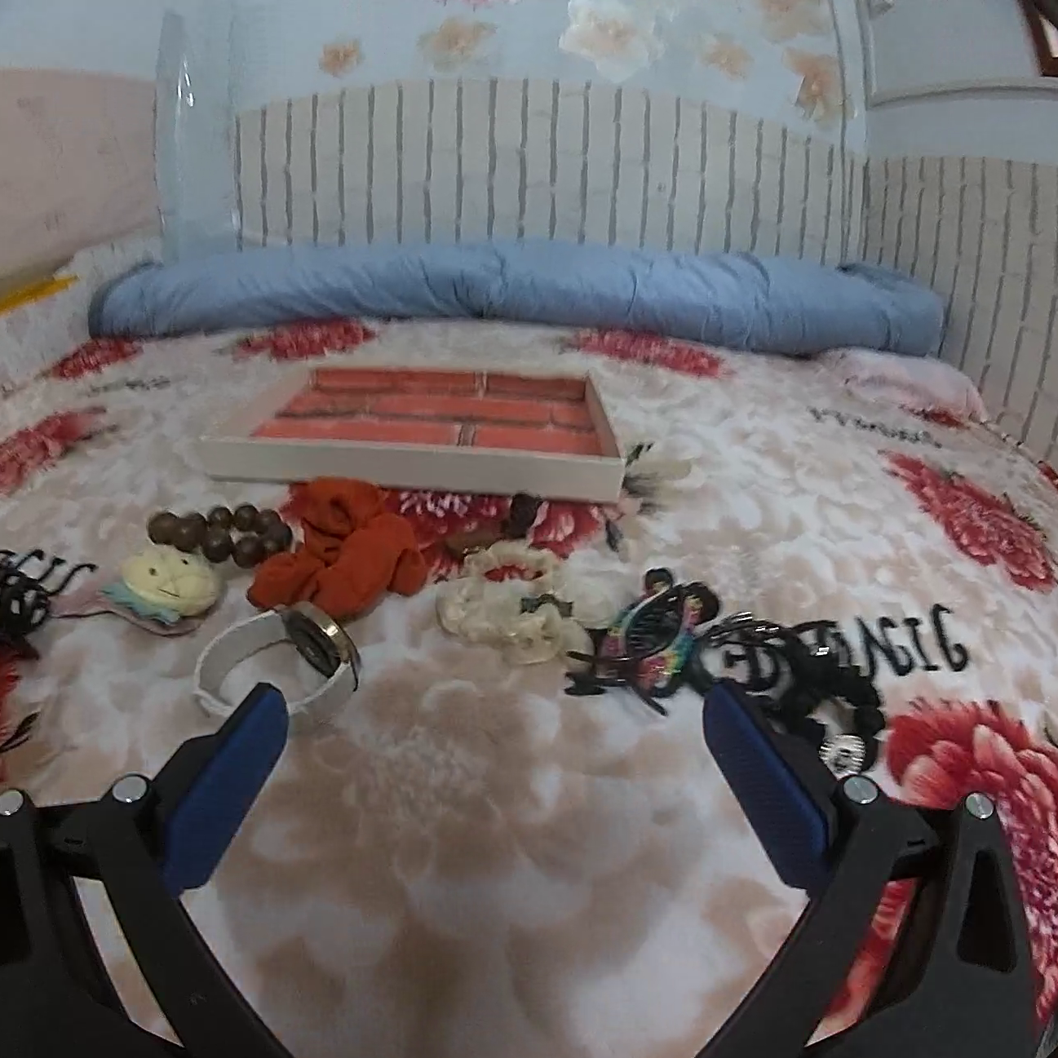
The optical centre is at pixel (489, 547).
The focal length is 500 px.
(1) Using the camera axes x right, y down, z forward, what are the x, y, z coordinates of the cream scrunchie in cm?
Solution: (-0.7, 3.8, 25.7)
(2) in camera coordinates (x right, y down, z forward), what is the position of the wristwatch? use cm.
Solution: (-7.2, 4.8, 20.5)
